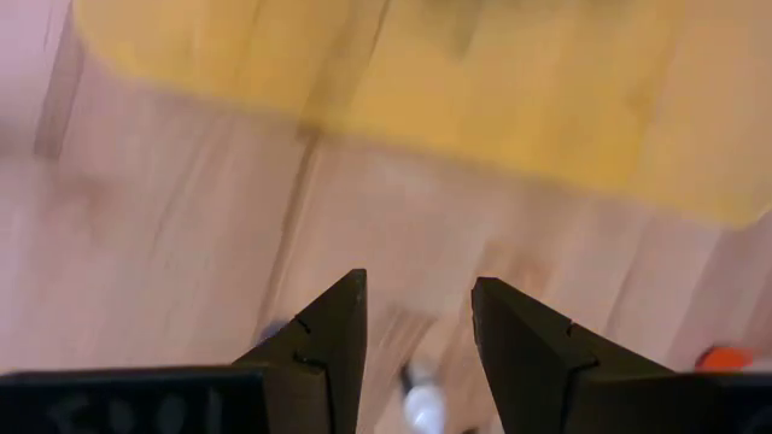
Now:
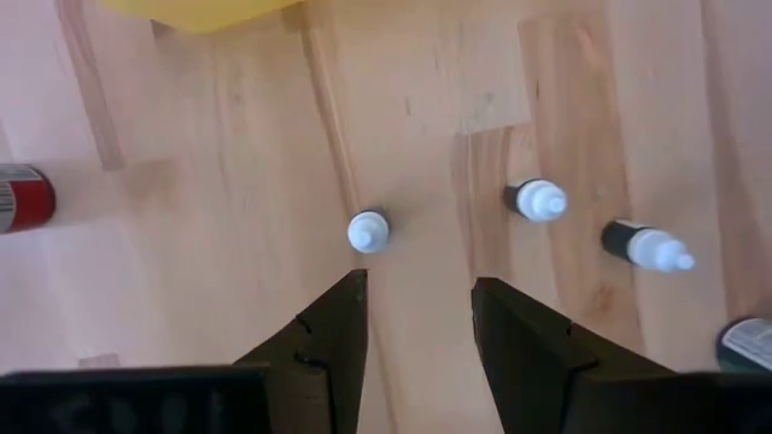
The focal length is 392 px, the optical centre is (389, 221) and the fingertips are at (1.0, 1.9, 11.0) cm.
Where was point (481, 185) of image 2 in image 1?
[387, 355]
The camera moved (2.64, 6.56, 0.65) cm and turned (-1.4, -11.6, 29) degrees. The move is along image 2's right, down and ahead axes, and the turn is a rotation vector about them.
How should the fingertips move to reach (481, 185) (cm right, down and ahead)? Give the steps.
In image 1: (387, 355)
Lens distortion: small
With the camera's turn undone = (387, 355) rotated by (1.4, 11.6, -29) degrees = (529, 313)
Disparity in y = 313 - 185 = 128 px
Pixels from centre = 313 - 221 = 92 px
Depth = (focal length * move down - pixels from centre * move ahead) / disparity = (392 * 6.56 - 92 * 0.65) / 128 = (2571.52 - 59.8) / 128 = 2511.72 / 128 = 19.6 cm
Right of the camera = (x - centre x) * depth / focal length = (481 - 389) * 19.6 / 392 = 4.6 cm
Down from the camera = (y - centre y) * depth / focal length = (185 - 221) * 19.6 / 392 = -1.8 cm
From the fingertips = (right, down, depth) - fingertips = (4.6, -1.8, 19.6) - (1.0, 1.9, 11.0) = (3.6, -3.7, 8.6) cm
Between the fingers? no
